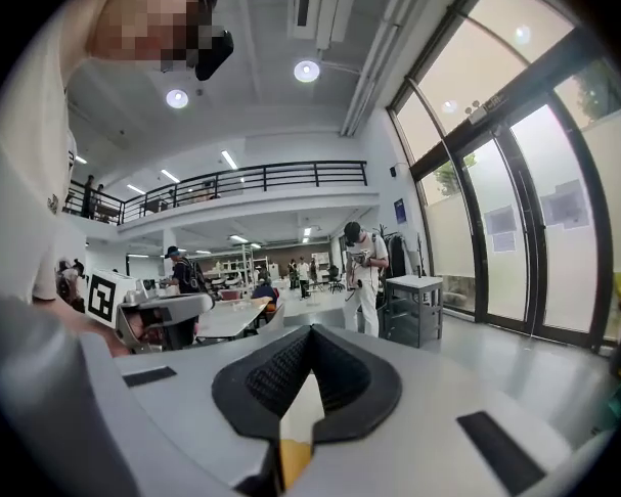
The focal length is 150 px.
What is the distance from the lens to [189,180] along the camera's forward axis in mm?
3401

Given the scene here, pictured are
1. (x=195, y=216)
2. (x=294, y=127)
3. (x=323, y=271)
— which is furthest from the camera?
(x=323, y=271)

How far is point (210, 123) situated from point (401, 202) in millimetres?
5548

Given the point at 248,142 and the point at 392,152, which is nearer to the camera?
the point at 392,152

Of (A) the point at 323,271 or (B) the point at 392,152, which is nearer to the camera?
(B) the point at 392,152

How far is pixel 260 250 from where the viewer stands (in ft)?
19.41

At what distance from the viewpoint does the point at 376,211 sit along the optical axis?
3598 mm

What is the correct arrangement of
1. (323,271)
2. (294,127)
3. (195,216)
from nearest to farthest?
(195,216)
(294,127)
(323,271)

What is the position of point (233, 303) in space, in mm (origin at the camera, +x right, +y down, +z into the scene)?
(-975, 693, 1789)

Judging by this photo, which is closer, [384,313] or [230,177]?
[384,313]

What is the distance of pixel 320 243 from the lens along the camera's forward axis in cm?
608.5

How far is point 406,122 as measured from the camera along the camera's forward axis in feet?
7.74

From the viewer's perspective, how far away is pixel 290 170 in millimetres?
3570

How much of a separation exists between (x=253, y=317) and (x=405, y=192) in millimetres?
3053

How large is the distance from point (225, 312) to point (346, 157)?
170.60 inches

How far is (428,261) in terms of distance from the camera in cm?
237.4

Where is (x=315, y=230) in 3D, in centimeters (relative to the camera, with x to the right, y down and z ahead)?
(17.3, -60.7, 519.6)

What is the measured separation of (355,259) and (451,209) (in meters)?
1.90

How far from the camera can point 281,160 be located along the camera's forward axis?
12.080 feet

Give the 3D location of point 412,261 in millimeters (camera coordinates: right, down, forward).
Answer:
(1721, 212, 2319)

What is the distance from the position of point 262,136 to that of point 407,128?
3.68 m

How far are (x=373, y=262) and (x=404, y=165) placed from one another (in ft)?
7.66

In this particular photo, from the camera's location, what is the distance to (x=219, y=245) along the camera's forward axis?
5.28m
